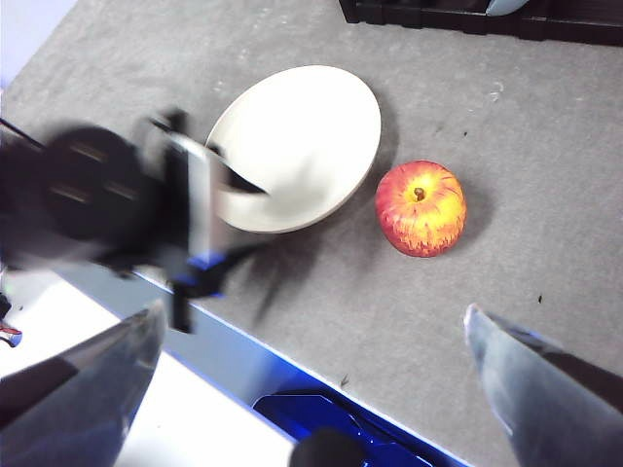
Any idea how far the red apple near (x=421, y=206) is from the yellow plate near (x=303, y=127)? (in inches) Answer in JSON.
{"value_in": 8.2}
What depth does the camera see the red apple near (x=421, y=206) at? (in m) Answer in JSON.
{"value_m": 0.323}
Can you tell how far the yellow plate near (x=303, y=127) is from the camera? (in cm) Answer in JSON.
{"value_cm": 48.4}
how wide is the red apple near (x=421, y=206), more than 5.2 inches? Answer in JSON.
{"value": false}
